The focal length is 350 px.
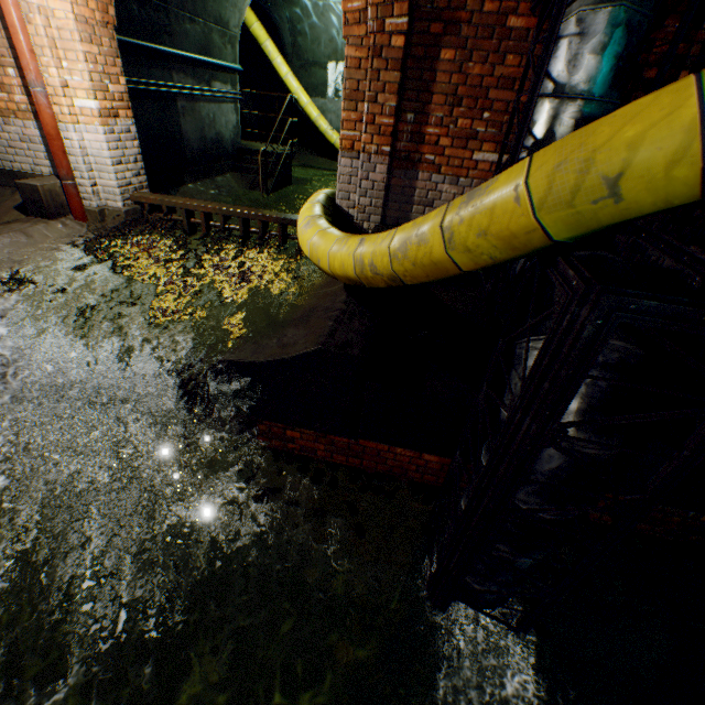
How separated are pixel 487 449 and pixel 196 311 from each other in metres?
3.59

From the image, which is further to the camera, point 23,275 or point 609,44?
point 23,275

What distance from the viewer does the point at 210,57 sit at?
743 centimetres

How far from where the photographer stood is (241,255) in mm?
5430

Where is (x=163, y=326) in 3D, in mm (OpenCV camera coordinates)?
(-2181, -299, 4070)

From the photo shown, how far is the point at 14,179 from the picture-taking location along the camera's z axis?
16.7 feet

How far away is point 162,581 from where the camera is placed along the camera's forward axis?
220 inches

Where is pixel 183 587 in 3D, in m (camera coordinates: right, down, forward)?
(-2.66, 3.71, 5.55)

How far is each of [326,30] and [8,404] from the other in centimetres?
1295

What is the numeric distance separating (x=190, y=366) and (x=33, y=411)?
9.07 ft

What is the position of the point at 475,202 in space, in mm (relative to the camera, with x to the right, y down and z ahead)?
(598, -731, 1715)

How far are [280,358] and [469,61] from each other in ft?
11.4

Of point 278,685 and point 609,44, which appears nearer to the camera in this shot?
point 609,44

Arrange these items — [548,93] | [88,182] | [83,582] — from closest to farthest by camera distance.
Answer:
[548,93] → [88,182] → [83,582]

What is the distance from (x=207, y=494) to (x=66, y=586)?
3038mm

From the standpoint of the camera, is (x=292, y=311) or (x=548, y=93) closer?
(x=548, y=93)

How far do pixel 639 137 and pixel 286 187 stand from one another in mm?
9328

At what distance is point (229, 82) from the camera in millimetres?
8273

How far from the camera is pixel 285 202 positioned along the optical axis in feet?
29.2

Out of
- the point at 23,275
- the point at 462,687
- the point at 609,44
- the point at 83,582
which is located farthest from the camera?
the point at 83,582

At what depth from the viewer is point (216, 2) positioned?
6.99 m

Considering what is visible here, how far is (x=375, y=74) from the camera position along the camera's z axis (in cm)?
362

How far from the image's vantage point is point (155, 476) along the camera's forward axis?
5.03 meters
